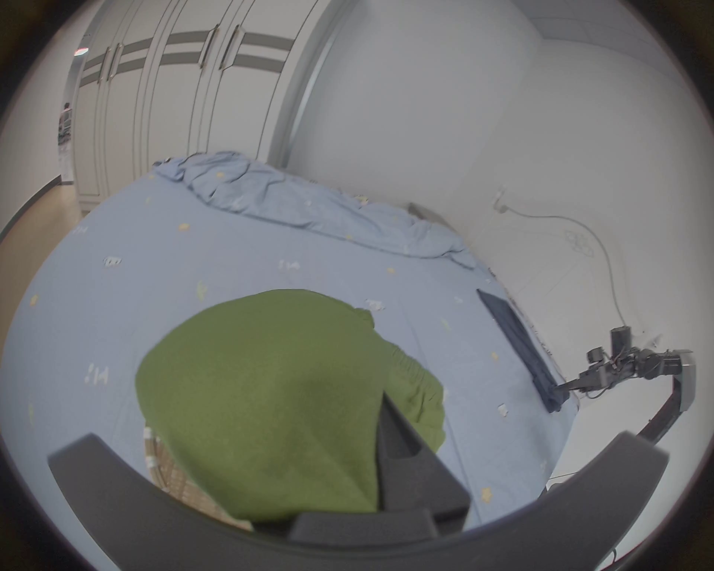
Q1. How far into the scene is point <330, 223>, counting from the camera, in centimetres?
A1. The z-distance from the camera to point <330, 223> is 63.6 cm.

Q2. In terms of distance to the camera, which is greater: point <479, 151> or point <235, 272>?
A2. Comparing point <235, 272> and point <479, 151>, the more distant object is point <479, 151>.

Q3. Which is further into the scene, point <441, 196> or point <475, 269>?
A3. Of point <441, 196> and point <475, 269>, the one sitting further away is point <441, 196>.

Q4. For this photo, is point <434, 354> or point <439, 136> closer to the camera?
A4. Between point <434, 354> and point <439, 136>, the lens is nearest to point <434, 354>.

